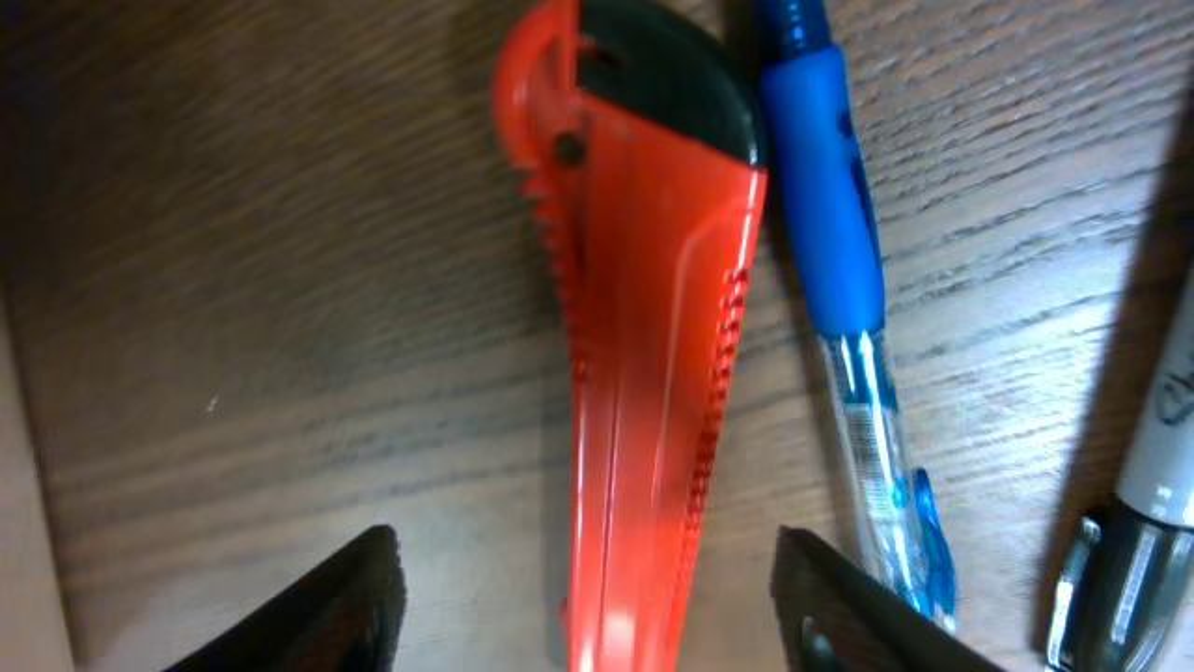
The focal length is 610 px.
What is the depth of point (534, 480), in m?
0.126
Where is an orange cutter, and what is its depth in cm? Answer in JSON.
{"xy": [624, 99], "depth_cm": 7.8}
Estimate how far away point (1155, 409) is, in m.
0.095
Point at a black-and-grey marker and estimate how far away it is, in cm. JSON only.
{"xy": [1125, 575], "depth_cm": 10.5}
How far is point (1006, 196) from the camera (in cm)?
9.2
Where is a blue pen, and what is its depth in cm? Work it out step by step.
Pixel: (806, 96)
Endpoints: (814, 324), (883, 309)
Span in the image = sqrt((883 - 814)**2 + (324 - 309)**2) = 71 px
True span ~ 1.0 cm
Depth = focal length * true span / span in the image = 610 * 1.0 / 71 = 8.6 cm
